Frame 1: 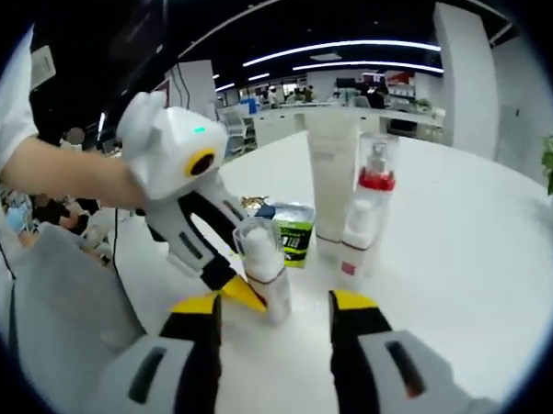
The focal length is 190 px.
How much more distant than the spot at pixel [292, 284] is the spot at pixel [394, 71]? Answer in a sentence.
Along the optical axis, the spot at pixel [394, 71] lies beyond the spot at pixel [292, 284] by 3.3 m.
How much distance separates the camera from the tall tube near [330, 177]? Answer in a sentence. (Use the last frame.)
The depth of the tall tube near [330, 177] is 0.2 m.
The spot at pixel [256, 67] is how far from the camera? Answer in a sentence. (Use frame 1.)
Looking through the camera, the spot at pixel [256, 67] is about 4.5 m away.
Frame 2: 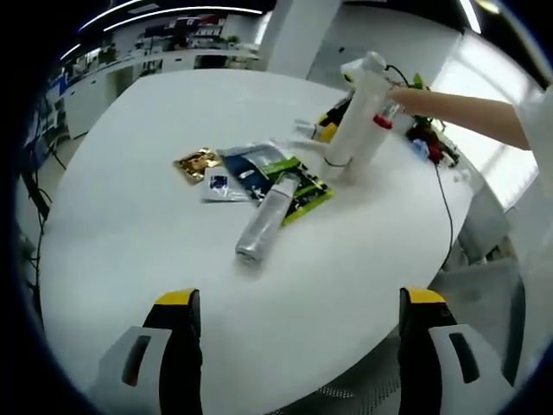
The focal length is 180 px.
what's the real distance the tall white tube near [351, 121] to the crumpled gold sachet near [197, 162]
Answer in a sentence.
The real-world distance between the tall white tube near [351, 121] and the crumpled gold sachet near [197, 162] is approximately 0.2 m.
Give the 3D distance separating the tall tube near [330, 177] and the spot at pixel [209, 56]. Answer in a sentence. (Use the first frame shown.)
Measured point to point, the tall tube near [330, 177] and the spot at pixel [209, 56] are 5.4 m apart.
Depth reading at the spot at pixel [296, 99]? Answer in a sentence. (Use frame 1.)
In camera coordinates, the spot at pixel [296, 99] has a depth of 4.7 m.
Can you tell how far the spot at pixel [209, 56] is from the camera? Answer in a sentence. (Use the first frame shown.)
The distance from the camera to the spot at pixel [209, 56] comes out to 3.6 m.
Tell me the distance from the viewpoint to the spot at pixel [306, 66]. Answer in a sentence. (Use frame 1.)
The range from the camera to the spot at pixel [306, 66] is 4.4 m.
